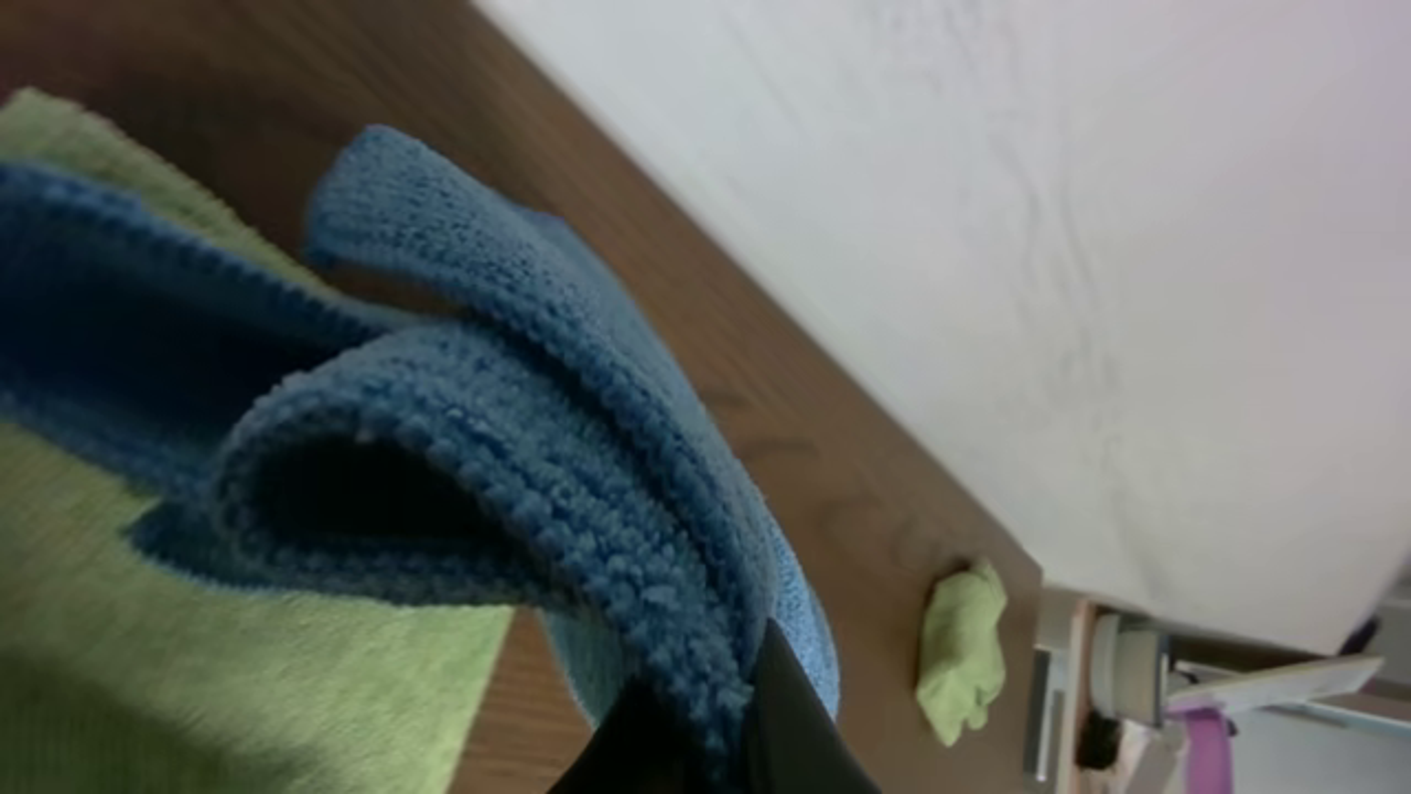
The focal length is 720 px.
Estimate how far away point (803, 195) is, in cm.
37.8
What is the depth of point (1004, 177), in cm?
34.4
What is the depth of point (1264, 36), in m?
0.25
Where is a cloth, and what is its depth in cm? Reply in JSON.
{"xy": [962, 653], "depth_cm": 60.9}
